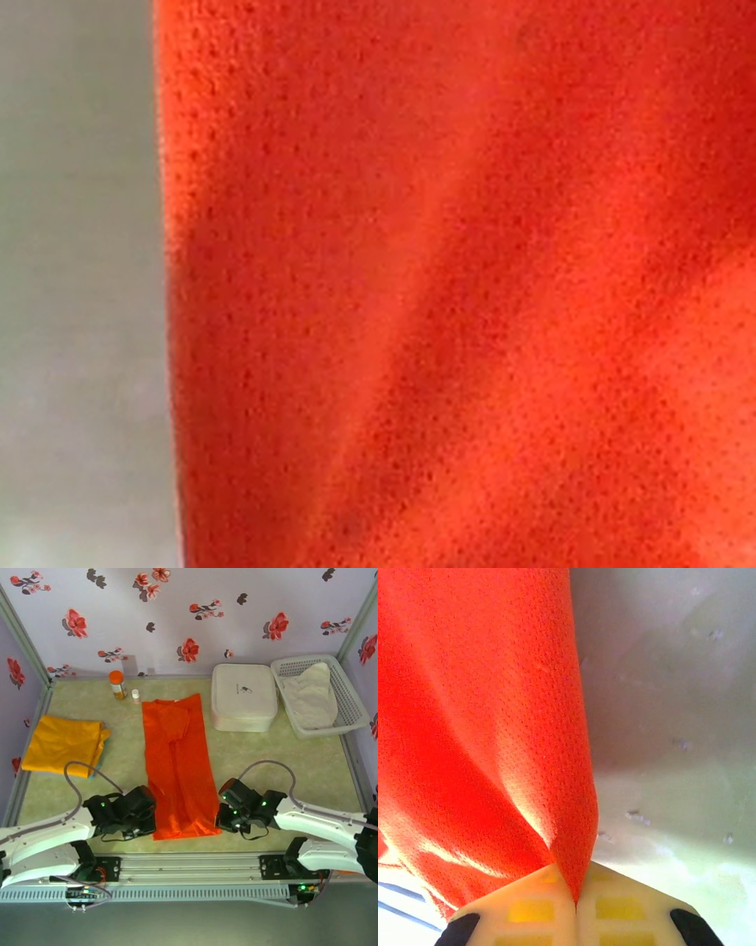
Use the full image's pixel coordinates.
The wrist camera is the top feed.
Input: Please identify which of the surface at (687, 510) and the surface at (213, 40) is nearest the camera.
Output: The surface at (213, 40).
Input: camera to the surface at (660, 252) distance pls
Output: Depth: 0.136 m.
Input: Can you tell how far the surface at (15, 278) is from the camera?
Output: The surface at (15, 278) sits about 0.109 m away.
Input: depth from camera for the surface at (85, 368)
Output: Maybe 0.116 m.
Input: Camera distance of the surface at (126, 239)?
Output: 0.114 m.
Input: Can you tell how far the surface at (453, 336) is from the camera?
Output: About 0.124 m.
